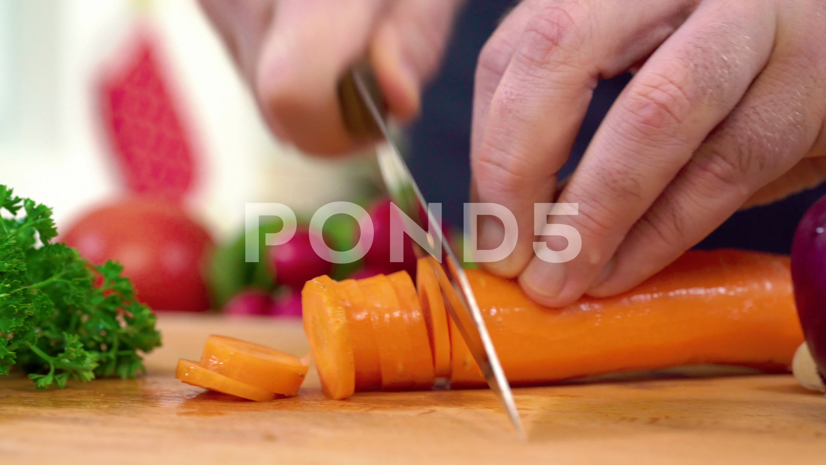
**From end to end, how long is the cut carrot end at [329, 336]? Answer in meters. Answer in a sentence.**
Taking its longest dimension, the cut carrot end at [329, 336] measures about 0.035m.

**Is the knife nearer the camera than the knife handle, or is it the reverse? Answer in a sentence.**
When the knife and the knife handle are compared by distance to the camera, the closer is the knife.

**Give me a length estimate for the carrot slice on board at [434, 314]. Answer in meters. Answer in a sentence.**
The estimated length of the carrot slice on board at [434, 314] is 0.036m.

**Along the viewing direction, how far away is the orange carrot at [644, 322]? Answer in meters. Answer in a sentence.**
The distance between the lens and the orange carrot at [644, 322] is 0.306m.

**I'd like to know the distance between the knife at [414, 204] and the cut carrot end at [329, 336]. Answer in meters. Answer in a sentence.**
A string stretched from the knife at [414, 204] to the cut carrot end at [329, 336] would measure 0.046m.

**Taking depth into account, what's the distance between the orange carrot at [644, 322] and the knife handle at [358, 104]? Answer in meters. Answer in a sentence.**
The distance separating the orange carrot at [644, 322] and the knife handle at [358, 104] is roughly 0.125m.

